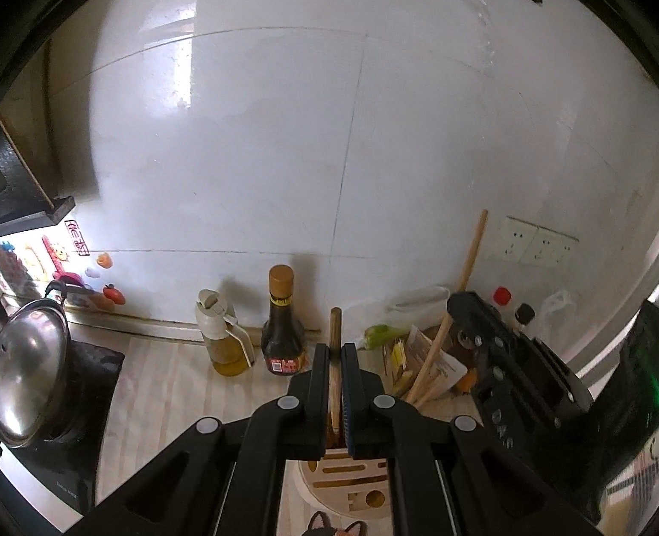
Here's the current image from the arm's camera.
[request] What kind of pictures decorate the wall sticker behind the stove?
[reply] Fruit and red lettering
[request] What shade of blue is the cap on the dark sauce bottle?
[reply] Orange
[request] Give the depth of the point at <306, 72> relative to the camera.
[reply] 8.4in
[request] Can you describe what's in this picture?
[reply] A black gripper reaches over a kitchen counter with bottles, wooden sticks and other cooking items in front of a tiled wall, with a lidded pan on a stove at the left.
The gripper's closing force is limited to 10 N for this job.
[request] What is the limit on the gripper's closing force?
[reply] The closing force is limited to 10 N.
